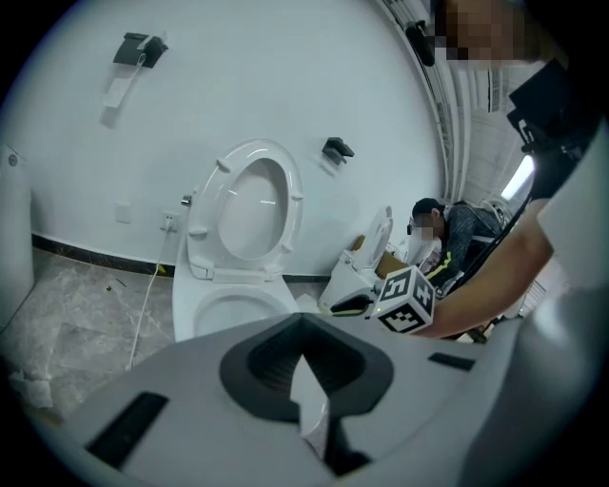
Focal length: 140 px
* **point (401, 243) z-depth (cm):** 240.3
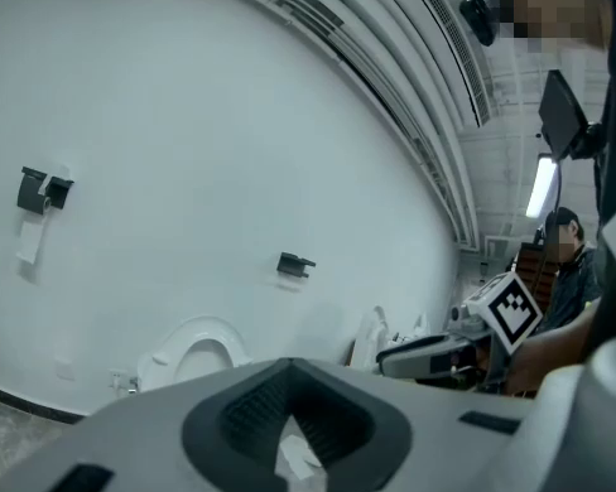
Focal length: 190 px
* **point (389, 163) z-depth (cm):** 166.6
